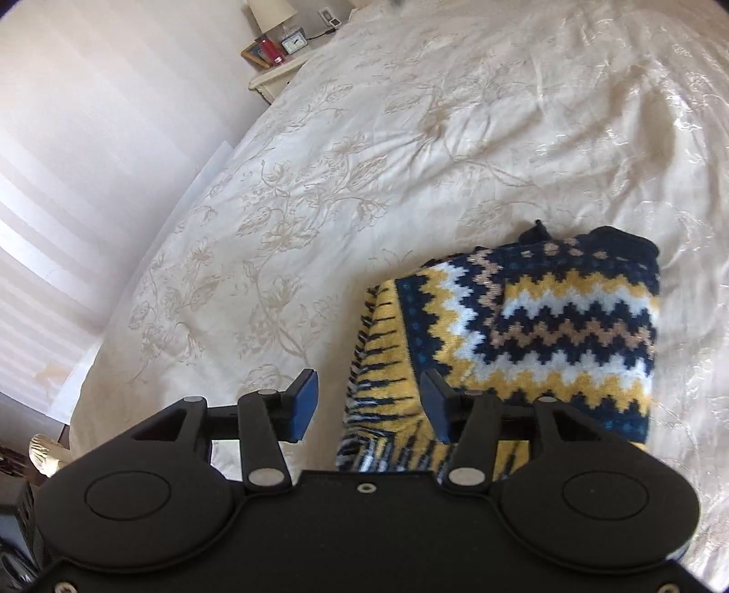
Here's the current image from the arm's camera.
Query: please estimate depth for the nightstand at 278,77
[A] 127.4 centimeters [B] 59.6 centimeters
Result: [A]
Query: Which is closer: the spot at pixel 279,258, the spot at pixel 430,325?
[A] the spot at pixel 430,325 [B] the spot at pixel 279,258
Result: [A]
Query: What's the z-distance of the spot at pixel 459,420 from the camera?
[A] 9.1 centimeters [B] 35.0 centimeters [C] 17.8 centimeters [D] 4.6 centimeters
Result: [A]
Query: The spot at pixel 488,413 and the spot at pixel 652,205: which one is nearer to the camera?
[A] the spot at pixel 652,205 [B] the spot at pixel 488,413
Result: [B]
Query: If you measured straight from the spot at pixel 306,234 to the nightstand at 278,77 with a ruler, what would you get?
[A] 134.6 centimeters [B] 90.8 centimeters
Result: [A]
